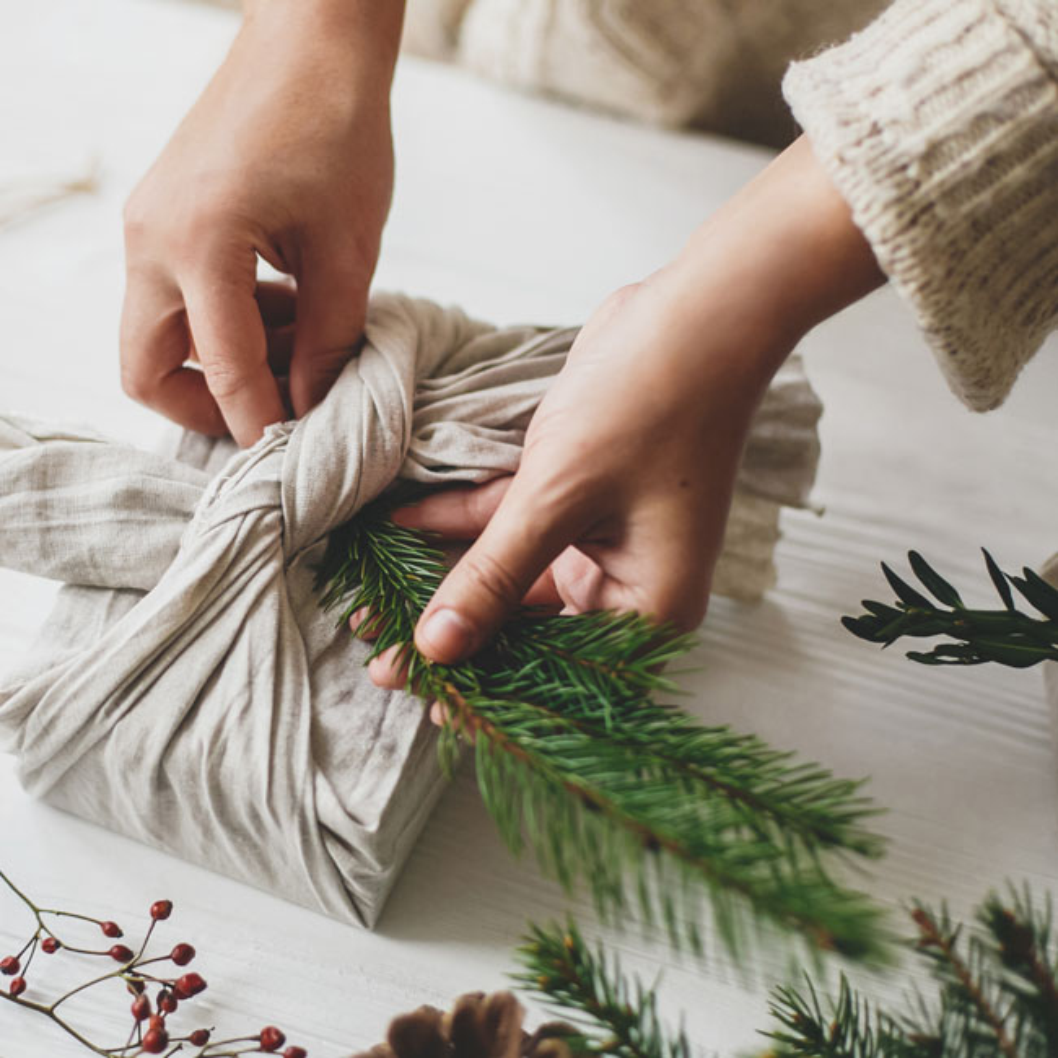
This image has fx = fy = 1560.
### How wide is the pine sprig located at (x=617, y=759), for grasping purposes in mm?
roughly 87 mm

